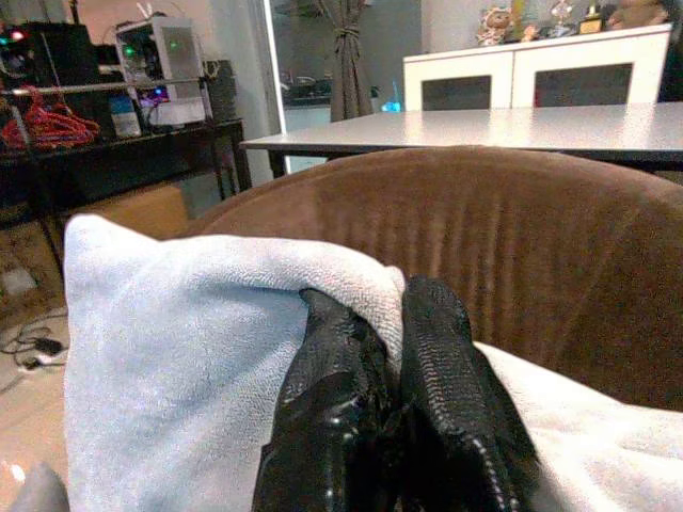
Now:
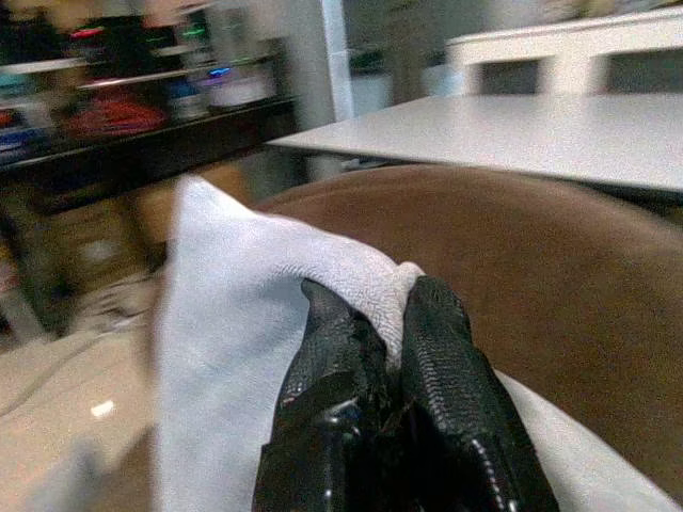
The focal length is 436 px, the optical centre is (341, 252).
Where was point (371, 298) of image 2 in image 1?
moved
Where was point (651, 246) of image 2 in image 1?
[654, 189]
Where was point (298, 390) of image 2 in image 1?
on the gripper
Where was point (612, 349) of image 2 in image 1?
[641, 275]
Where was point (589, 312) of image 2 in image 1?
[611, 248]
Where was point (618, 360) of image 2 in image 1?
[650, 282]
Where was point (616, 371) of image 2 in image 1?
[650, 293]
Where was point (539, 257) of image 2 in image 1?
[552, 210]
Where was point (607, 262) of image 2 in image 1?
[619, 205]
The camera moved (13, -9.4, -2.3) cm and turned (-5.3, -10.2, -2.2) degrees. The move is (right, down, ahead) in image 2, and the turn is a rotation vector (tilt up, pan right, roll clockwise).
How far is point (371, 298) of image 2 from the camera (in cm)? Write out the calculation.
Match in image 1: it moved, so can't triangulate
Depth: about 7.7 cm
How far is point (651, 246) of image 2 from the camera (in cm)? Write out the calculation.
Match in image 1: (654, 189)
Lens distortion: small
With the camera's turn undone = (654, 189) rotated by (5.3, 10.2, 2.2) degrees = (802, 149)
Disparity in x = 802 - 651 = 151 px
Pixels from centre = 802 - 341 = 461 px
Depth = (focal length * move right - pixels from centre * move ahead) / disparity = (436 * 13 - 461 * (-2.3)) / 151 = (5668 - (-1060.3)) / 151 = 6728.3 / 151 = 44.6 cm
